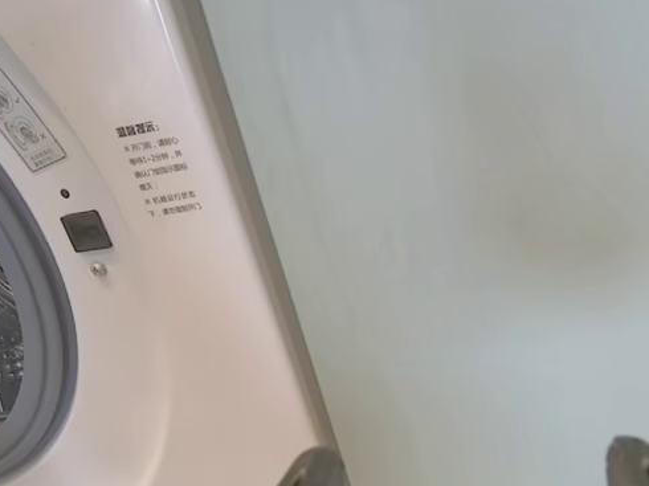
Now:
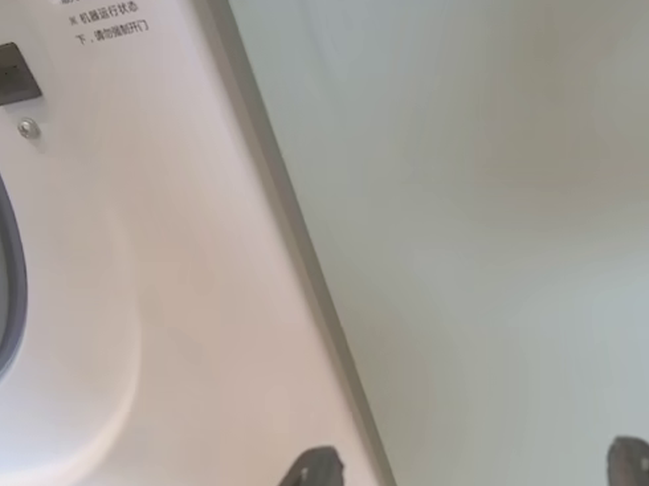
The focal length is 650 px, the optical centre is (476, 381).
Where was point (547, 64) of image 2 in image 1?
[477, 234]
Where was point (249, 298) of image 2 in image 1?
[258, 393]
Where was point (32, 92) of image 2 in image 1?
[105, 244]
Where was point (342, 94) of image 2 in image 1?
[335, 252]
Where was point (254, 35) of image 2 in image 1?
[276, 213]
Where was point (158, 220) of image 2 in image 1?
[193, 335]
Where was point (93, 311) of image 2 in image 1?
[128, 403]
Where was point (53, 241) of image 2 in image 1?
[104, 349]
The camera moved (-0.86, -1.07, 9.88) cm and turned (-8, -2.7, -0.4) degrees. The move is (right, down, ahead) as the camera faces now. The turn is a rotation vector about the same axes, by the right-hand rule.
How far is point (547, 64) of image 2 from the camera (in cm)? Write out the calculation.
Match in image 1: (477, 234)
Lens distortion: small
With the camera's turn undone = (477, 234) rotated by (8, 2.7, 0.4) degrees = (510, 135)
Parallax in y = 135 - 64 = 71 px
Pixels from centre = 135 - 381 = -246 px
Depth = (focal length · move down - pixels from centre · move ahead) / parallax = (650 · (-1.07) - (-246) · 9.88) / 71 = (-695.5 - (-2430.48)) / 71 = 1734.98 / 71 = 24.4 cm
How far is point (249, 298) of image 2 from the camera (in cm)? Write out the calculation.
Match in image 1: (258, 393)
Lens distortion: small
With the camera's turn undone = (258, 393) rotated by (8, 2.7, 0.4) degrees = (290, 301)
Parallax in x = 290 - 249 = 41 px
Pixels from centre = 290 - 476 = -186 px
Depth = (focal length · move right - pixels from centre · move ahead) / parallax = (650 · (-0.86) - (-186) · 9.88) / 41 = (-559 - (-1837.68)) / 41 = 1278.68 / 41 = 31.2 cm
